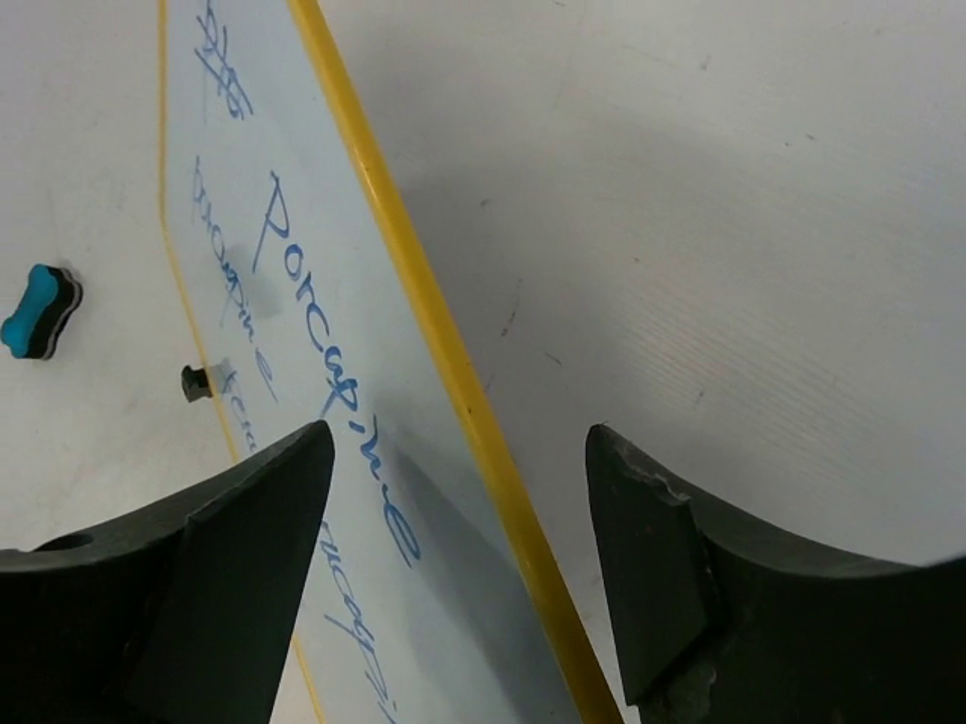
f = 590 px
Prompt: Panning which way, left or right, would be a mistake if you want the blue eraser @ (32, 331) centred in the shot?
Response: Right

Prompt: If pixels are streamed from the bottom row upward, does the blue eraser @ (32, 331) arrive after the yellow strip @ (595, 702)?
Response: Yes

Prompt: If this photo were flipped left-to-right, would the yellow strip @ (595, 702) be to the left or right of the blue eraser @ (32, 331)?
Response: Left

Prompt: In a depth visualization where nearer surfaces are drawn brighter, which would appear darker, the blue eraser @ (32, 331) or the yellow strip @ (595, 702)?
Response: The blue eraser

